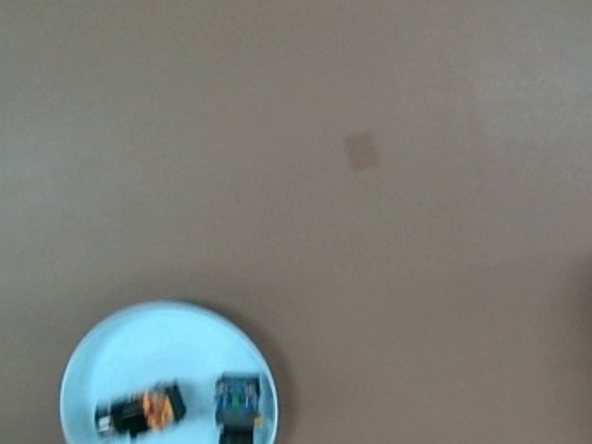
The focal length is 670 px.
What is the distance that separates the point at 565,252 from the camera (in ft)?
1.793

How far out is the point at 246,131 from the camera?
22.69 inches

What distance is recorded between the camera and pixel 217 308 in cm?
59.0

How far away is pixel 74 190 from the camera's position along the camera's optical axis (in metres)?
0.599

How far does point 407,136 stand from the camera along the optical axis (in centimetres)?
55.9

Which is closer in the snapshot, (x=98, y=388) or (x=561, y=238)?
(x=561, y=238)

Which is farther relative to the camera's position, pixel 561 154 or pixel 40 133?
pixel 40 133

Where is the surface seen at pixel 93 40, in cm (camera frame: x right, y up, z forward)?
(-16.3, 14.8, 58.9)

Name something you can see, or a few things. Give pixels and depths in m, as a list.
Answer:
- orange switch (140, 412): 0.577 m
- plate (169, 350): 0.596 m

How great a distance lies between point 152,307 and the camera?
1.903ft

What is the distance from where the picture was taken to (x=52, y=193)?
0.602 metres

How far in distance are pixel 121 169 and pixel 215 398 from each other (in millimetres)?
208

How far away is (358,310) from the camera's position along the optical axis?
0.574 m

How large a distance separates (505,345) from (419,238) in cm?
12.1

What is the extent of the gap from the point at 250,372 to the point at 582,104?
365 mm

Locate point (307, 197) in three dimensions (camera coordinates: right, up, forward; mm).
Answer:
(11, 20, 573)

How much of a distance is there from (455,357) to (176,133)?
30.4 centimetres
